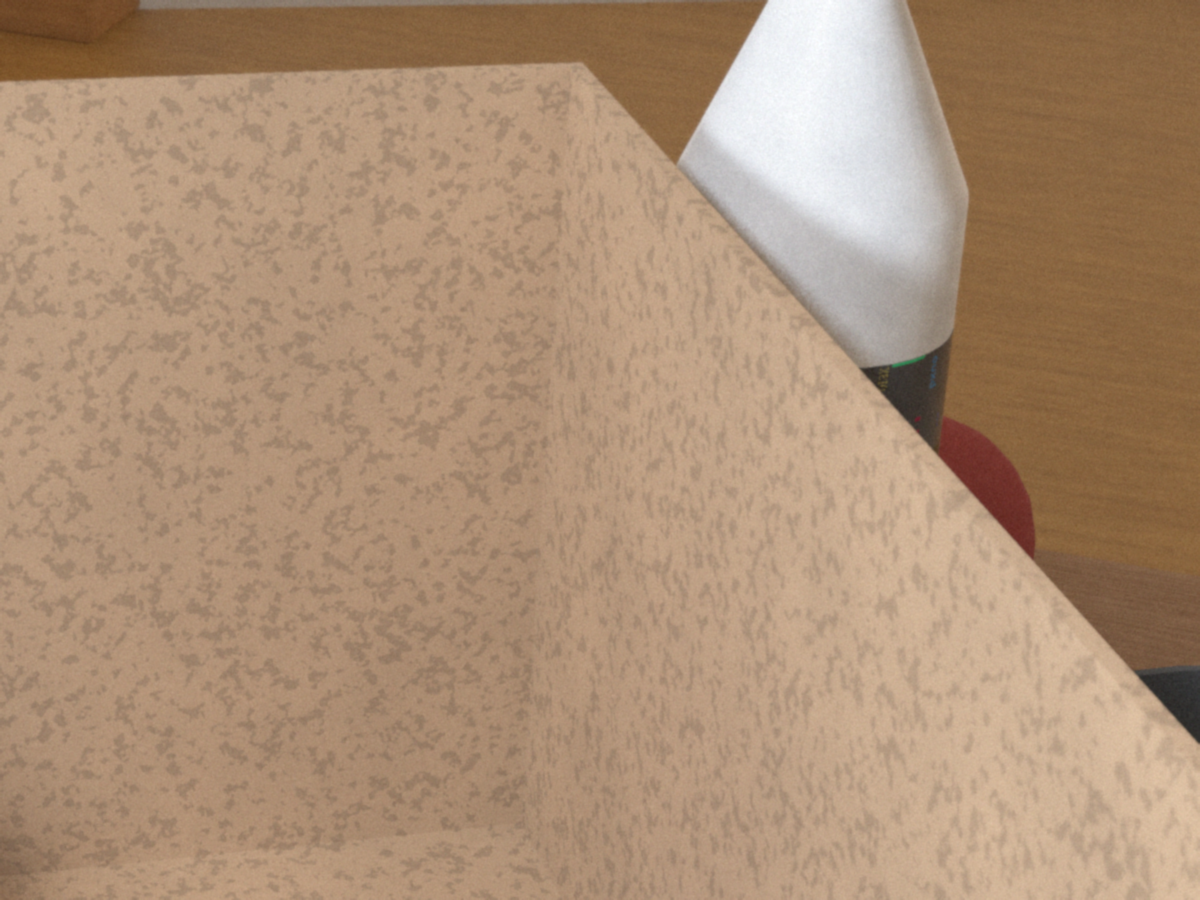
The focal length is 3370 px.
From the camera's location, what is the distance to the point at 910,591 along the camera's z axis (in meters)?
0.644

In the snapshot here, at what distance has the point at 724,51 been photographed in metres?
4.177

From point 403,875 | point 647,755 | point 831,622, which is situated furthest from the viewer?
point 403,875

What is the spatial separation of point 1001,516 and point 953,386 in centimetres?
229.0

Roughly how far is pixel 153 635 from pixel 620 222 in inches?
6.66

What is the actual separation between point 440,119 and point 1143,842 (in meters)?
0.336

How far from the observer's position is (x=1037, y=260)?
3595mm

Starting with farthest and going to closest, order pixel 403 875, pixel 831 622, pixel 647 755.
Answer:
pixel 403 875 > pixel 647 755 > pixel 831 622

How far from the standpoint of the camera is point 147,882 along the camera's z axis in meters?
0.884

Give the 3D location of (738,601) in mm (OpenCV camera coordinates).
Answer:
(30, 33, 740)

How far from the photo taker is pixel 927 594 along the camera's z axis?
2.087ft

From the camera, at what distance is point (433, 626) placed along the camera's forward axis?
88.9cm

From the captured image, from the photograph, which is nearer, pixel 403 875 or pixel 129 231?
pixel 129 231

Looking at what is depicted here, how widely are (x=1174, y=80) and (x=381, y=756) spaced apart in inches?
134.72

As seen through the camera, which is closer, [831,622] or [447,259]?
[831,622]

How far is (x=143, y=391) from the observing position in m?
0.836

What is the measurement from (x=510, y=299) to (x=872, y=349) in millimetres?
93

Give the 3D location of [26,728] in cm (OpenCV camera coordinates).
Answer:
(-14.7, 7.2, 86.6)

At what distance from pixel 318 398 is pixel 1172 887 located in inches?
14.03

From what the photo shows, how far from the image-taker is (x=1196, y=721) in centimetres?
92.6

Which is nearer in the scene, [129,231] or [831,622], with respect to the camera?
[831,622]

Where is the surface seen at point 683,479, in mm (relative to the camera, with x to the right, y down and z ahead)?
(19, 7, 770)

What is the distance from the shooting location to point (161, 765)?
0.883 m
